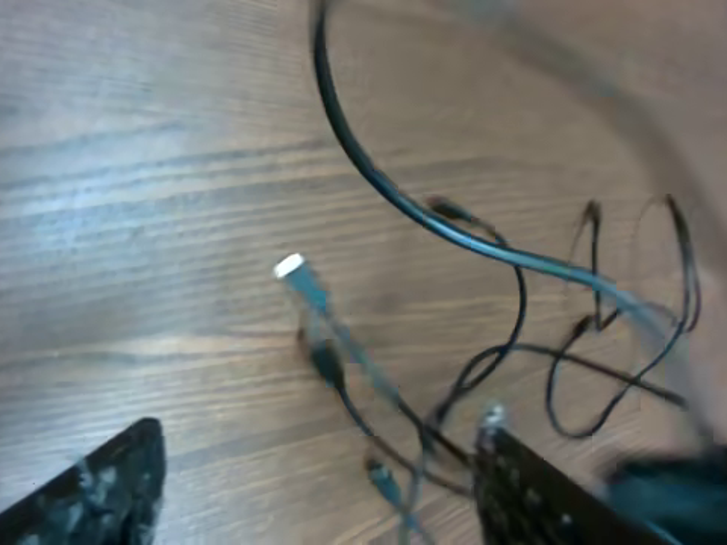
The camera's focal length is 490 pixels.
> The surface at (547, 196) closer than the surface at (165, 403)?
No
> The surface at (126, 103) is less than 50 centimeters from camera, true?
Yes
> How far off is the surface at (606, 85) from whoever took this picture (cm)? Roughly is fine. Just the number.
53
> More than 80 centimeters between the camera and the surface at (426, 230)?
No
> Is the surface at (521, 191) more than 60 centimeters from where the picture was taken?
No
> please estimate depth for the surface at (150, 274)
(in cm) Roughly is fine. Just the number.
26
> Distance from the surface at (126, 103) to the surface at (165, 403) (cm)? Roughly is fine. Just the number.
17
